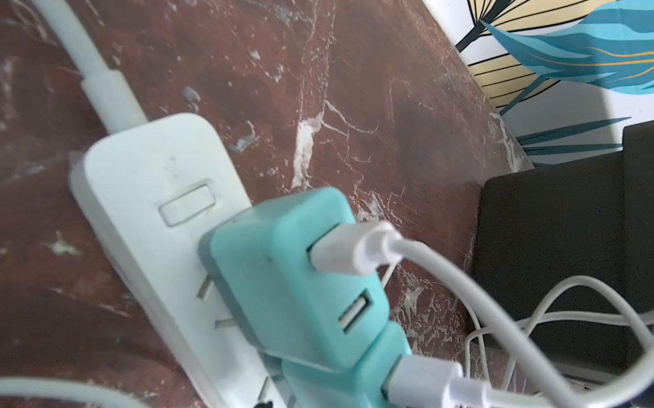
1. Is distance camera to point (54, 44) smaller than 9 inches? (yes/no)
Yes.
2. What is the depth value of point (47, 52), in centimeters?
It's about 10.6 centimeters away.
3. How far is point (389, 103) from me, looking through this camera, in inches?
Depth: 8.8 inches.
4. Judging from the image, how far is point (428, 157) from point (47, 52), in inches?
They're about 8.6 inches apart.
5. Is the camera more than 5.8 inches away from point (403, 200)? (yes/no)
Yes.
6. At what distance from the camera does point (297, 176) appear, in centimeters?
The camera is 16.4 centimeters from point (297, 176).
